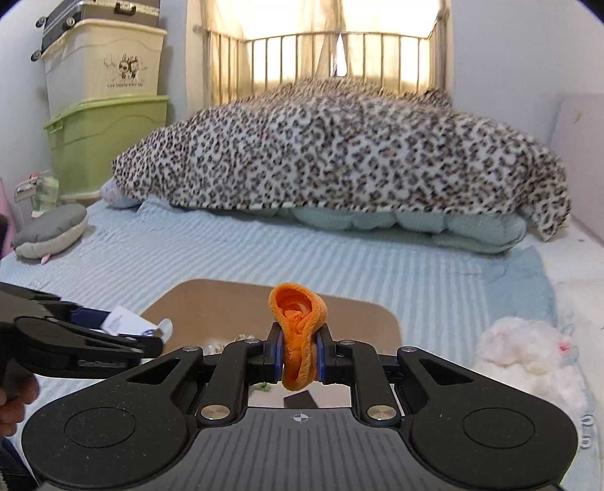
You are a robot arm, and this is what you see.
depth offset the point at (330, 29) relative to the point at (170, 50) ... 25.4 centimetres
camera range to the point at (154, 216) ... 85.0 centimetres
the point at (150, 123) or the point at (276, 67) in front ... The point at (150, 123)
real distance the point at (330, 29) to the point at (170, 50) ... 105.1 centimetres
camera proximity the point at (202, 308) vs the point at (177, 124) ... The point at (202, 308)
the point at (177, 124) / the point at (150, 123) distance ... 56.9 centimetres
